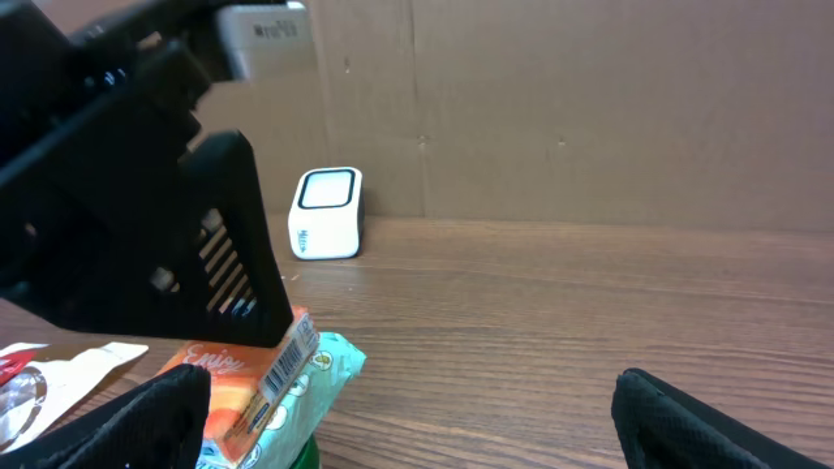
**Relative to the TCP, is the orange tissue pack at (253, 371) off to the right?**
no

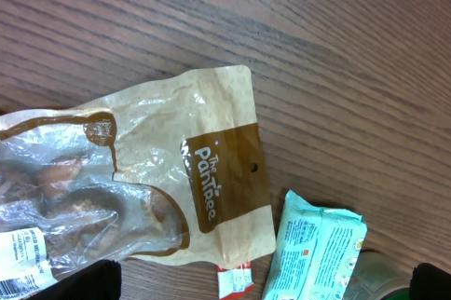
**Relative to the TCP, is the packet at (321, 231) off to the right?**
yes

